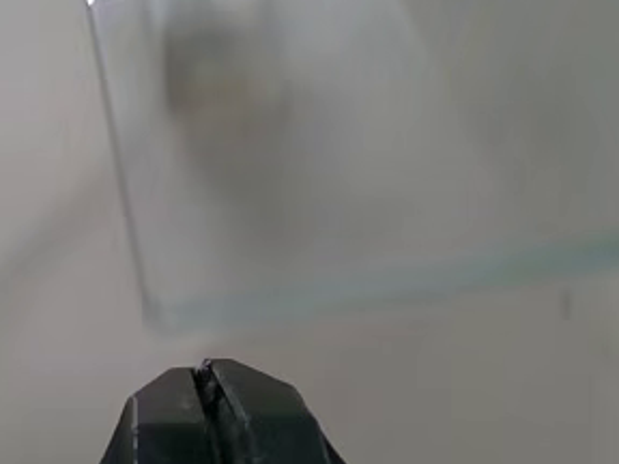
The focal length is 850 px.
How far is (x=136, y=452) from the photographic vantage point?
0.069 metres

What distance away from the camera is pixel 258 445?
0.071m

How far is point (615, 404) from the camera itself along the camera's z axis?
124 mm

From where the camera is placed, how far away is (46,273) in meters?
0.135

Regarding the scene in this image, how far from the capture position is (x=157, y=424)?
7.3cm
